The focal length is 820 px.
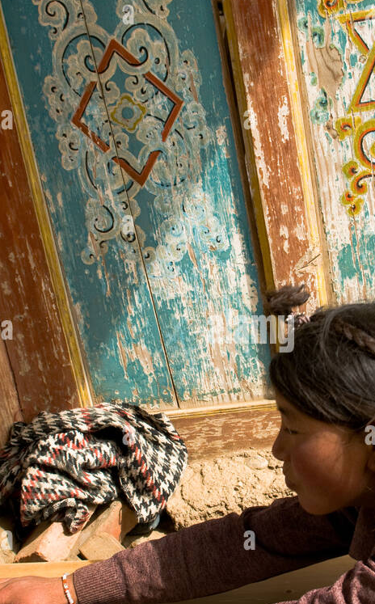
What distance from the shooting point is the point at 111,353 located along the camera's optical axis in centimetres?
348

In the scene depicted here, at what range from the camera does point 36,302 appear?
3.40m

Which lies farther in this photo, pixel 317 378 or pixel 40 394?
pixel 40 394

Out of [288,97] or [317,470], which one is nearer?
[317,470]

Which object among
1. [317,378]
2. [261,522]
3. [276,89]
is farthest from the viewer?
[276,89]

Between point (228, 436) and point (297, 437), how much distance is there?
1.86 m

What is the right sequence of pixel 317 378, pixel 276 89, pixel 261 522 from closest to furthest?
pixel 317 378
pixel 261 522
pixel 276 89

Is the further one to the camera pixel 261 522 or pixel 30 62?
pixel 30 62

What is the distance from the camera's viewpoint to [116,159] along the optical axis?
331cm

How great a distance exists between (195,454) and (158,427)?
0.73 ft

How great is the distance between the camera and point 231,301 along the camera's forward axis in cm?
338

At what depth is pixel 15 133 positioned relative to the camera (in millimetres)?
3259

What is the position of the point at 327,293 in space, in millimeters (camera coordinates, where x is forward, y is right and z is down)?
(3347, 574, -36)

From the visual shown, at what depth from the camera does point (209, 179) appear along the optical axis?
329 cm

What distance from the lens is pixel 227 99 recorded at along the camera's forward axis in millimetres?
3221

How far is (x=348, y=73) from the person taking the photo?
3154mm

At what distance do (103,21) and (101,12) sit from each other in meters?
0.03

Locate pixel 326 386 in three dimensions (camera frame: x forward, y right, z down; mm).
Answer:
(1537, 263, 161)

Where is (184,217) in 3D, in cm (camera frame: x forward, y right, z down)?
(333, -1, -33)

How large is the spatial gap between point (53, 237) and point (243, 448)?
1172 mm

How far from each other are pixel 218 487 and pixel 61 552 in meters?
0.69

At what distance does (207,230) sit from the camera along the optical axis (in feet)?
10.9

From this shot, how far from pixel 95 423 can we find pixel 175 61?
1.41m
